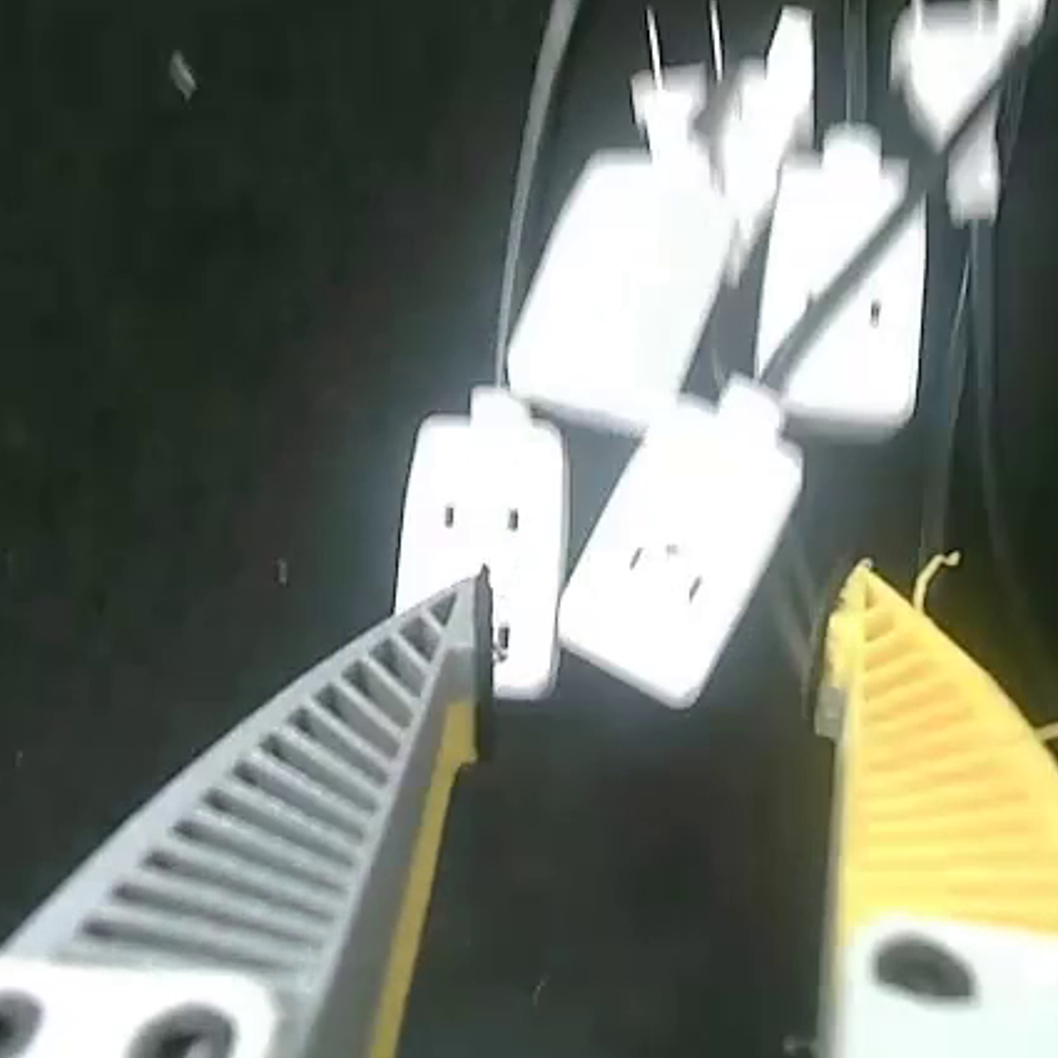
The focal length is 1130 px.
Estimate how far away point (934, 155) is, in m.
0.241
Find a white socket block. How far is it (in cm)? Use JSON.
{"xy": [855, 382], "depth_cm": 21.8}
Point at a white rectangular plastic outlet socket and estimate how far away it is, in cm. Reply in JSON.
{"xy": [489, 474], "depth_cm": 22.8}
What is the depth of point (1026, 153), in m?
0.244
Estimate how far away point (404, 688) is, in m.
0.109
